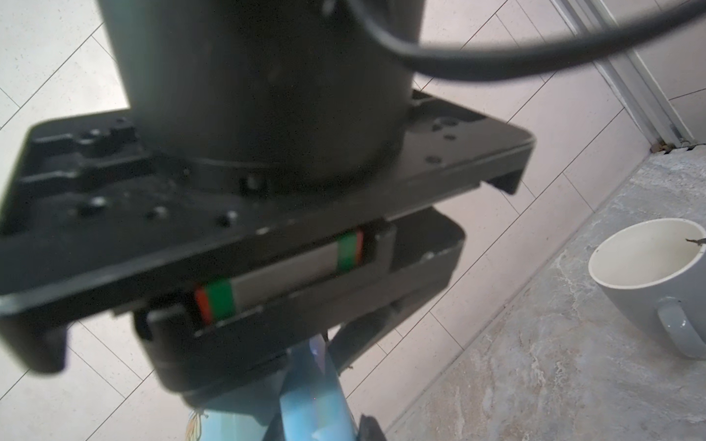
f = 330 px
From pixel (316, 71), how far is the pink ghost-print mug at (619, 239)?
I can't find the pink ghost-print mug in this picture.
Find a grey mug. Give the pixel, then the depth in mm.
(678, 295), 282 mm
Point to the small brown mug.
I can't find the small brown mug in this picture.
